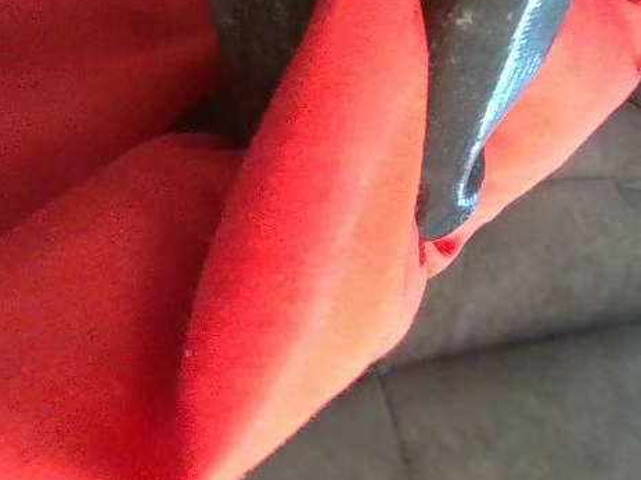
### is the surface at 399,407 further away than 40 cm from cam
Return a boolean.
true

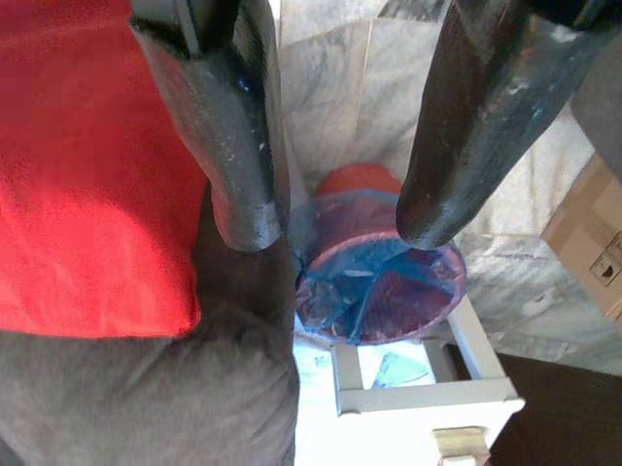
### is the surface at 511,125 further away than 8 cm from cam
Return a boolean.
false

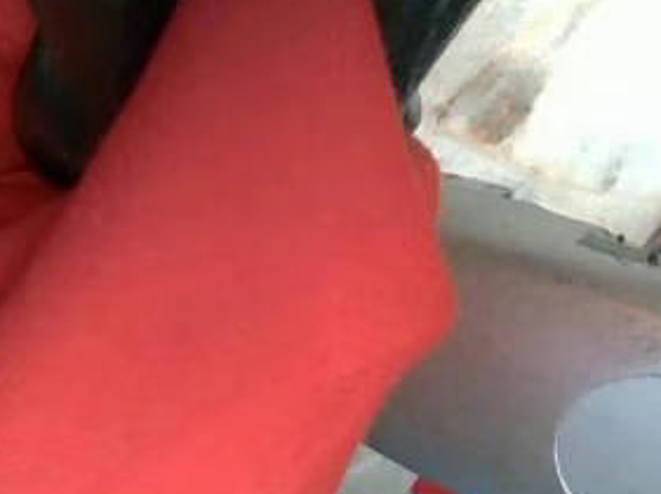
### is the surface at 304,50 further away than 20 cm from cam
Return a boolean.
false

